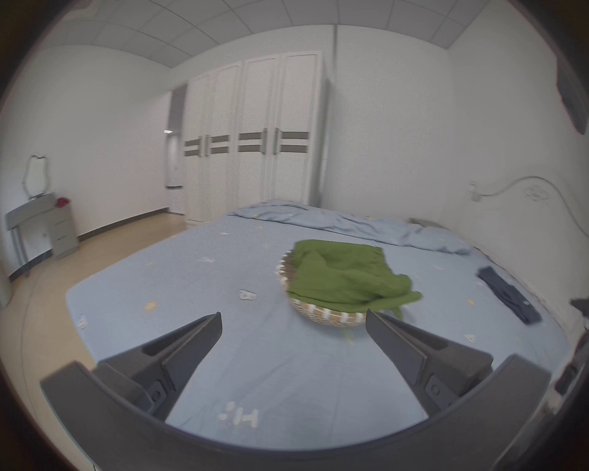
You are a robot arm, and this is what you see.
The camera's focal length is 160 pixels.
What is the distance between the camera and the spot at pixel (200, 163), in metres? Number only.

1.541

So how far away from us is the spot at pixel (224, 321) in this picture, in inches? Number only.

11.2

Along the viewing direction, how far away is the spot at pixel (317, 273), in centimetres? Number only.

27.3

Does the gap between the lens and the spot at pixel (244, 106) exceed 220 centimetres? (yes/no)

no

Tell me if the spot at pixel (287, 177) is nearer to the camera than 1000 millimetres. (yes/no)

no

